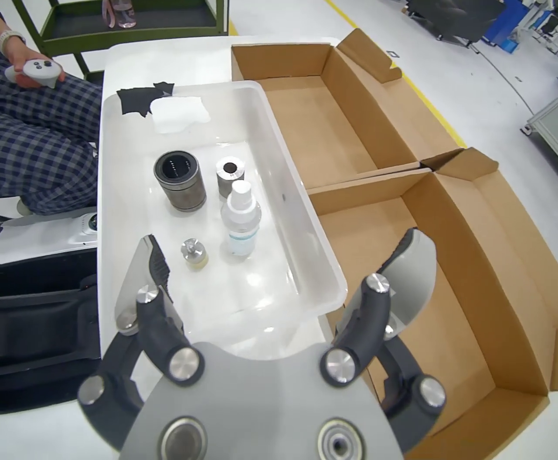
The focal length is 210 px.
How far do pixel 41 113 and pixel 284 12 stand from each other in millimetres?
2583

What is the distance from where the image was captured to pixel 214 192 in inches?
12.44

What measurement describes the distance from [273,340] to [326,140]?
0.339 m

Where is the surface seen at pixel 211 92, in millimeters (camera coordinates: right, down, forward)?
(-76, -172, 269)

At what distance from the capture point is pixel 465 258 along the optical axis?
272 millimetres

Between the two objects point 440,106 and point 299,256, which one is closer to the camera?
point 299,256

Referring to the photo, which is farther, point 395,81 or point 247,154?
point 395,81

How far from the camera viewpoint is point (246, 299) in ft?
0.860

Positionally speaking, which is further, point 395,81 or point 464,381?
point 395,81

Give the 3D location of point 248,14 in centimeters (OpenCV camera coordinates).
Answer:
(-19.0, -199.2, 187.1)

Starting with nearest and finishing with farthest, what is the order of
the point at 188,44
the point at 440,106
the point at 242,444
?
the point at 242,444, the point at 188,44, the point at 440,106

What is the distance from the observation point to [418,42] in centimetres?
227.5

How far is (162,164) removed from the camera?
0.245 metres

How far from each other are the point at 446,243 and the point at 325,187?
20.9 centimetres

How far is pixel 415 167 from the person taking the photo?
0.294 metres

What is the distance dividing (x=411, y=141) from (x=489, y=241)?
0.619 feet

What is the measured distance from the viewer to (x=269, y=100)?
0.407m

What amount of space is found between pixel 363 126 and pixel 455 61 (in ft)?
11.114

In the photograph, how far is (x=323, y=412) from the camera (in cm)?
4.9

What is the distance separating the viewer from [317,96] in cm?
43.1

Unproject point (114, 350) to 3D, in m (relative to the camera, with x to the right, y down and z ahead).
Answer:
(-0.059, 0.049, 0.077)

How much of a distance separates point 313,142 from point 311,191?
0.544 ft

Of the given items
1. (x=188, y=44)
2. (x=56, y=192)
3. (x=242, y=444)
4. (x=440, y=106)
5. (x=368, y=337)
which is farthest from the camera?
(x=440, y=106)
